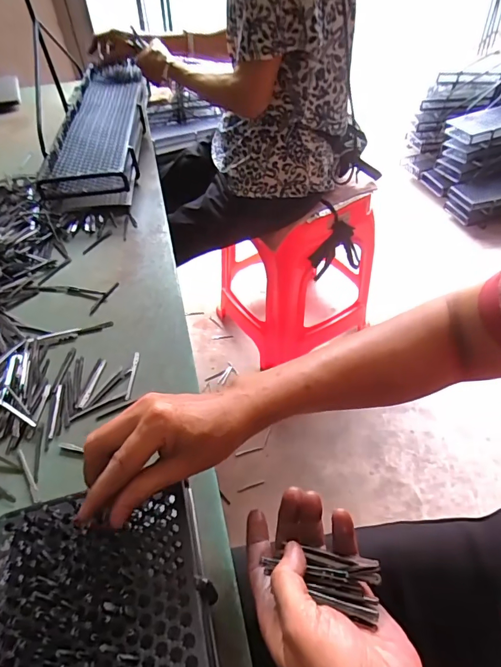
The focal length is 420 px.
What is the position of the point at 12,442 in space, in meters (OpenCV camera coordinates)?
(-0.249, 0.114, 0.437)

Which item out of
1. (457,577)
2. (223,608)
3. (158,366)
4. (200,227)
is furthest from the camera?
(200,227)

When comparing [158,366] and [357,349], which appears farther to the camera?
[158,366]

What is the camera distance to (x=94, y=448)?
0.292 meters

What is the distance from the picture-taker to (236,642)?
0.320 m

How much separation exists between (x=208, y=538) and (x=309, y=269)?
80.0cm

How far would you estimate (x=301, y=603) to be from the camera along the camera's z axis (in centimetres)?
23.6

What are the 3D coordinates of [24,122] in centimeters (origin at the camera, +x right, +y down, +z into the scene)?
(-56.8, -53.2, 105.0)

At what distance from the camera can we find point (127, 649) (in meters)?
0.266

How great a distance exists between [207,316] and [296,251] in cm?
52.4

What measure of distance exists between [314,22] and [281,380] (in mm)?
625

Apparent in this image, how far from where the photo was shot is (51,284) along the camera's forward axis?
61.3 cm

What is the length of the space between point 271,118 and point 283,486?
809mm

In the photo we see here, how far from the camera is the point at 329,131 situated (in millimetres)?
833

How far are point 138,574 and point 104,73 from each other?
1160mm

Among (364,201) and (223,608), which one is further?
(364,201)

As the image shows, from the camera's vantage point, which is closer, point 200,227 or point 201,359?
point 200,227

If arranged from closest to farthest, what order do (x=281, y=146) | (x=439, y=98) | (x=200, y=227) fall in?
1. (x=281, y=146)
2. (x=200, y=227)
3. (x=439, y=98)

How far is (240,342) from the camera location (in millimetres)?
1343

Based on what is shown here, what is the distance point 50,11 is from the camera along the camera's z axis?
5.807ft

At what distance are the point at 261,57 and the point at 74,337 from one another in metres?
0.539

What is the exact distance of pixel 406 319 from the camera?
1.234 ft

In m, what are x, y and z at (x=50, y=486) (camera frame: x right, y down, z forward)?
(-0.193, 0.148, 0.403)
